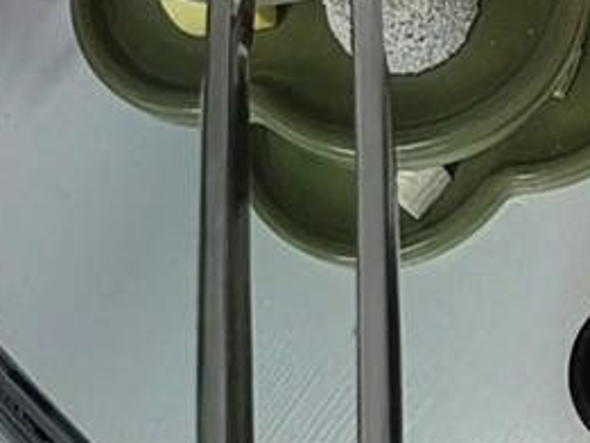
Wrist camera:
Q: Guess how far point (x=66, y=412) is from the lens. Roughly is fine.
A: 18in
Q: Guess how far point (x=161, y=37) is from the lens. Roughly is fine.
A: 12in
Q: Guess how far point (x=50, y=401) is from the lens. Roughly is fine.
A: 19in
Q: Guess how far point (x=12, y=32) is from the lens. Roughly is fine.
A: 21in
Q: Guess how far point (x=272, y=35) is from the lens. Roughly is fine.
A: 12in
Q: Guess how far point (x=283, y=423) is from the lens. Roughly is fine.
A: 16in
